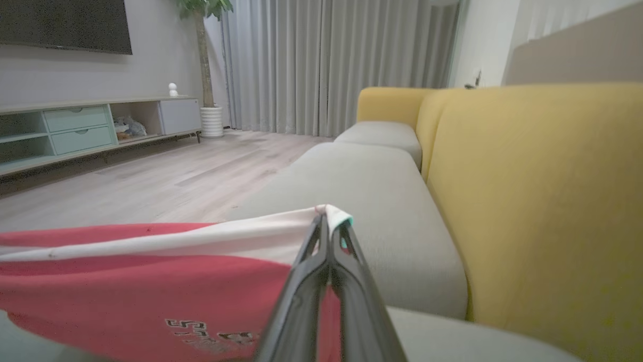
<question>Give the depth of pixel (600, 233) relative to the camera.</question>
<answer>31.6 cm</answer>
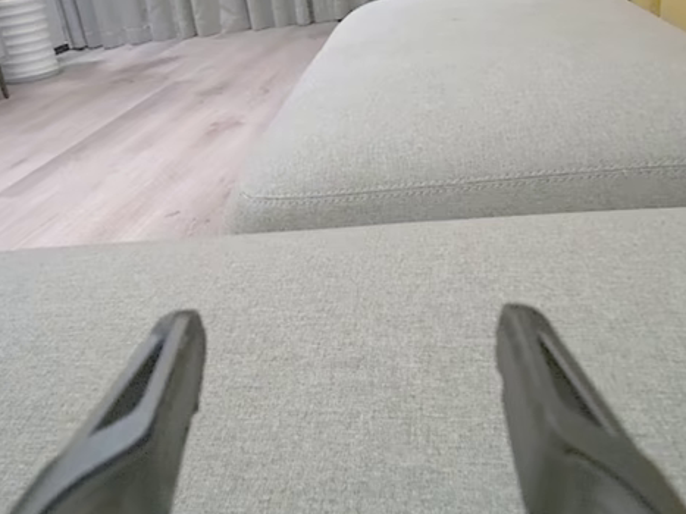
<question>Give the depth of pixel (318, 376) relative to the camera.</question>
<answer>29.9 cm</answer>
